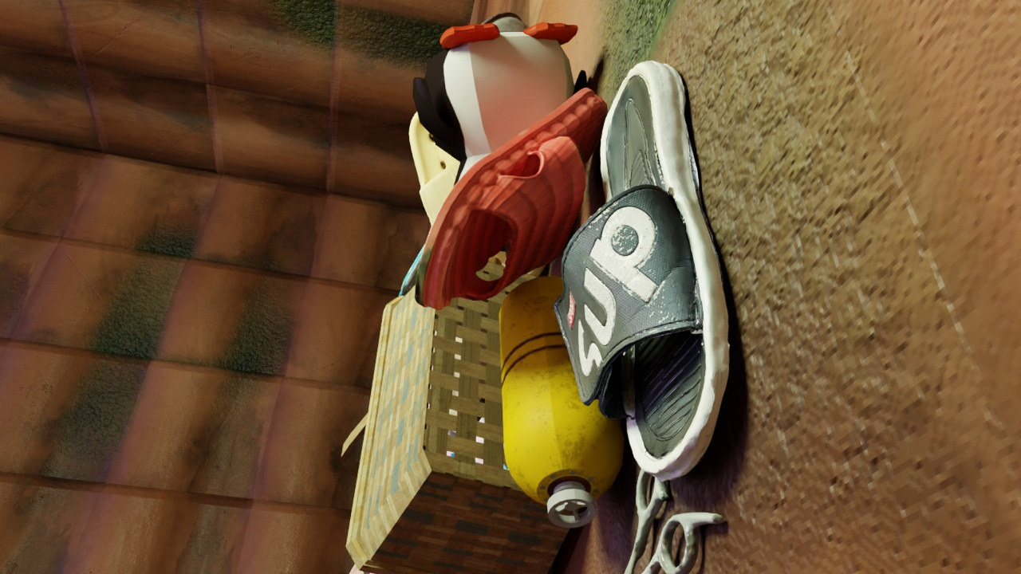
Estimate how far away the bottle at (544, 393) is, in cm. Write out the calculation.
Edge pixels: (503, 300), (592, 517)
Real size ≈ 14.4 cm
Size in pixels = √((592 - 503)² + (517 - 300)²) = 235 px
Focal length ≈ 730 px
Distance = focal length × real size / size in pixels = 730 × 14.4 / 235 = 44.7 cm
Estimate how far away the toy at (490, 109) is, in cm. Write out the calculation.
Edge pixels: (416, 169), (574, 24)
Real size ≈ 19.0 cm
Size in pixels = √((574 - 416)² + (169 - 24)²) = 214 px
Distance = focal length × real size / size in pixels = 730 × 19.0 / 214 = 64.8 cm
